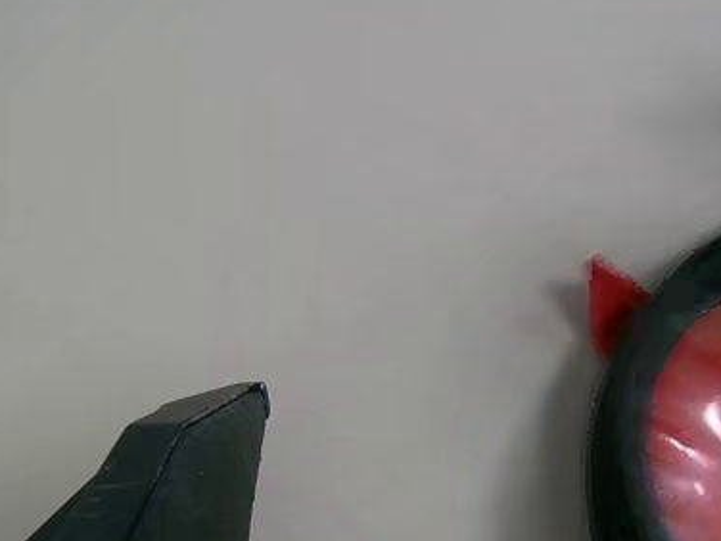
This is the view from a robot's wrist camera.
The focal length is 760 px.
Along the optical axis, what's the offset from the point at (587, 478) to the point at (451, 355)?
Options: 13.1 cm | 27.3 cm | 6.2 cm | 3.0 cm
3.0 cm
What depth does the camera see the point at (79, 501) at?
Options: 12.8 cm | 7.0 cm
7.0 cm
Depth of the point at (635, 398) from the viewer?
Options: 10.5 cm | 15.4 cm
15.4 cm
How far away from the viewer does the point at (238, 511) sit?
Options: 18.3 cm | 9.3 cm | 4.7 cm
9.3 cm
